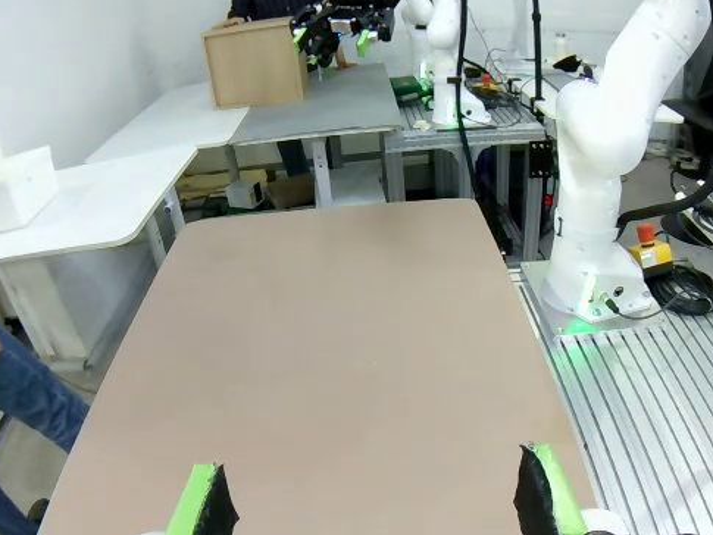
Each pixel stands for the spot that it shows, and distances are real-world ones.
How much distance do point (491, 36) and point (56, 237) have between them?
264.4cm

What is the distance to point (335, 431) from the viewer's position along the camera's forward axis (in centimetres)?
58.5

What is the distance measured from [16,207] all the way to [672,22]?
148.8 cm

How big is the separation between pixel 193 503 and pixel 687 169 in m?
3.63

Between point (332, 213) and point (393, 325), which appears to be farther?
point (332, 213)

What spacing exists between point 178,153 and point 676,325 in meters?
1.40

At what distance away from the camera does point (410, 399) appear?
620mm

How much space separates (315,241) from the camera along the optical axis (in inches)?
38.03

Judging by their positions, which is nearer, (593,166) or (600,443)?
(600,443)

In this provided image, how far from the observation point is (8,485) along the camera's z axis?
5.114 feet

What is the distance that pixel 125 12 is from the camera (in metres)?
2.76

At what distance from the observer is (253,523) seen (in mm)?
483

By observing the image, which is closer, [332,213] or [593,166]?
[593,166]

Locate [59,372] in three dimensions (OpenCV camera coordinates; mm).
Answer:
(-1356, 465, 2139)

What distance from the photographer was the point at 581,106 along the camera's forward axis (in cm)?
75.7

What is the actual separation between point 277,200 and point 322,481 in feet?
7.02

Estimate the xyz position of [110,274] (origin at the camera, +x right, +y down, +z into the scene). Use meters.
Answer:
(-1.245, 0.019, 2.514)

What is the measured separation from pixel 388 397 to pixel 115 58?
2784 mm

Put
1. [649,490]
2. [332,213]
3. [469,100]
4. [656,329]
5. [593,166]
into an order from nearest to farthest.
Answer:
1. [649,490]
2. [593,166]
3. [656,329]
4. [332,213]
5. [469,100]

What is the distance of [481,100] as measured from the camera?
221.3 centimetres

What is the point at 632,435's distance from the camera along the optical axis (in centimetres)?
69.4

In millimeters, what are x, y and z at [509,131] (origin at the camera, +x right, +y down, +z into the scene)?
(591, -528, 1960)

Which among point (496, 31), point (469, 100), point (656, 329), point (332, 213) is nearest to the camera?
point (656, 329)
